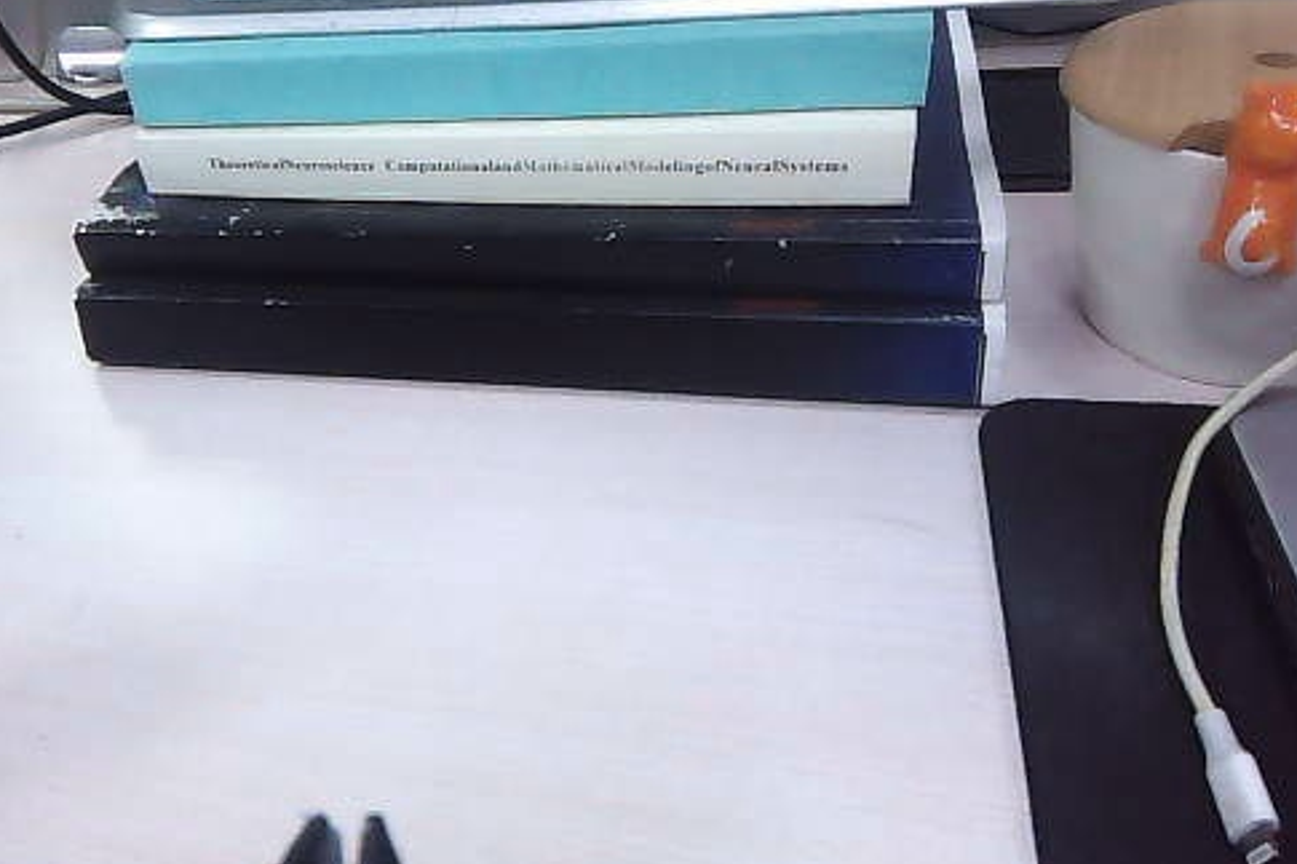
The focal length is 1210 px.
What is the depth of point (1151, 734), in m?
0.253
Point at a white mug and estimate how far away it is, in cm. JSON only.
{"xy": [1191, 223], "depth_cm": 31.6}
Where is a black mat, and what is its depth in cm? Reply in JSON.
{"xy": [1151, 718], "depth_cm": 25.6}
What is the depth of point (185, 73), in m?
0.397
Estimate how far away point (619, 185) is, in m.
0.372
